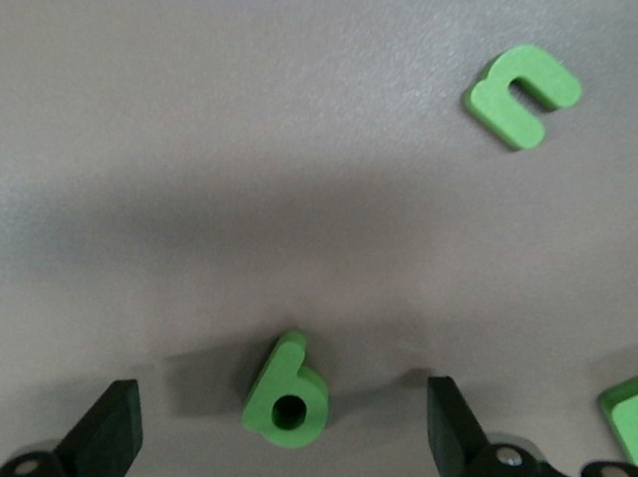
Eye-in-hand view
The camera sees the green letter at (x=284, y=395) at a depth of 6.1 inches.
